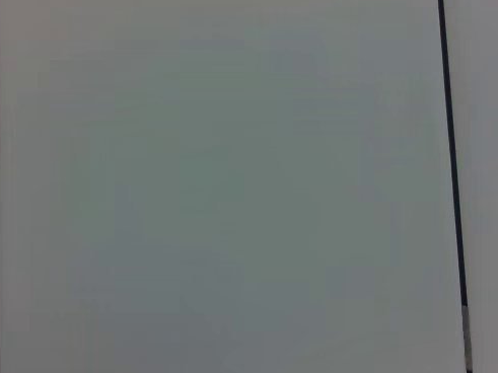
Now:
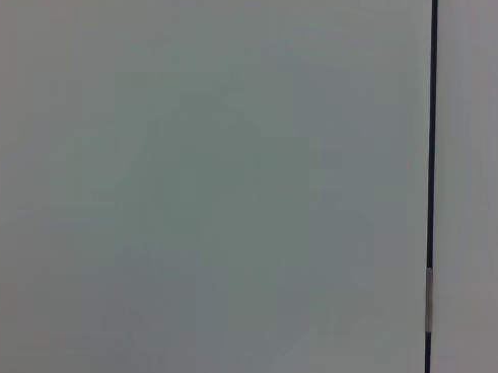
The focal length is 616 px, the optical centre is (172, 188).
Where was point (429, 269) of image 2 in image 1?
[464, 306]
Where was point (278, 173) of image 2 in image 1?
[305, 221]
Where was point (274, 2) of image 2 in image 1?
[287, 58]
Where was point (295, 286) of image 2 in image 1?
[332, 331]
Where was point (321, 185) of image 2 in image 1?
[348, 230]
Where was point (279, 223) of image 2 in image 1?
[311, 269]
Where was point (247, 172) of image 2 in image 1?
[275, 222]
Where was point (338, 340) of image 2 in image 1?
out of view
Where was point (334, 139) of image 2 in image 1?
[357, 184]
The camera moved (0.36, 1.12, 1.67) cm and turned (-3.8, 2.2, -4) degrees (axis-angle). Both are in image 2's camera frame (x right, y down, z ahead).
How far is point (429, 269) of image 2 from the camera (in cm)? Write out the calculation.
In image 1: (464, 306)
Lens distortion: small
Without the rotation = (464, 306) rotated by (3.8, -2.2, 4) degrees = (425, 281)
Disparity in y = 281 - 269 = 12 px
Pixels from centre = 281 - 188 = 93 px
Depth = (focal length · move down - pixels from centre · move ahead) / disparity = (616 · 1.12 - 93 · 1.67) / 12 = (689.92 - 155.31) / 12 = 534.61 / 12 = 44.6 cm
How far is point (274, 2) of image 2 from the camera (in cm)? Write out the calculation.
In image 1: (287, 58)
Lens distortion: small
Without the rotation = (287, 58) rotated by (3.8, -2.2, 4) degrees = (275, 23)
Disparity in y = 23 - 2 = 21 px
Pixels from centre = 23 - 188 = -165 px
Depth = (focal length · move down - pixels from centre · move ahead) / disparity = (616 · 1.12 - (-165) · 1.67) / 21 = (689.92 - (-275.55)) / 21 = 965.47 / 21 = 46.0 cm
